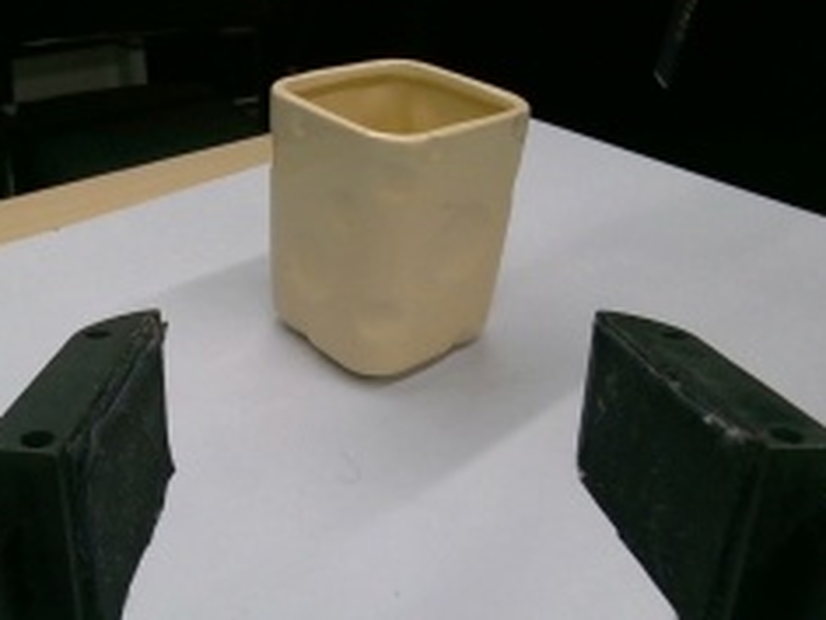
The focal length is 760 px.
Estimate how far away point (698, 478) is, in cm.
8.1
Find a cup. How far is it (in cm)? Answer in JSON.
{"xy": [372, 253], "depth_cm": 28.6}
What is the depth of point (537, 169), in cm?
53.4
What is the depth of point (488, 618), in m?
0.24
